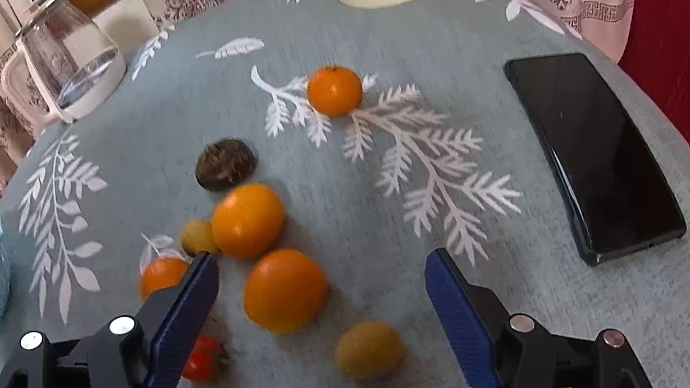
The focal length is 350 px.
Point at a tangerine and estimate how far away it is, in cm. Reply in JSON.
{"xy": [286, 288], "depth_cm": 14.7}
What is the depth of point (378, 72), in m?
0.275
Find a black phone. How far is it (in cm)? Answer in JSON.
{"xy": [548, 86], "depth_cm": 20.0}
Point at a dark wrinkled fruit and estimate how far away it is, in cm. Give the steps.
Location: (227, 161)
Opposite edges: (196, 178), (251, 150)
Size in the image = √((251 − 196)² + (178 − 150)²) = 62 px
Real size ≈ 4.4 cm
Distance = focal length × real size / size in the image = 350 × 4.4 / 62 = 24.8 cm
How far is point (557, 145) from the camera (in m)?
0.171
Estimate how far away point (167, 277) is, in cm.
16.5
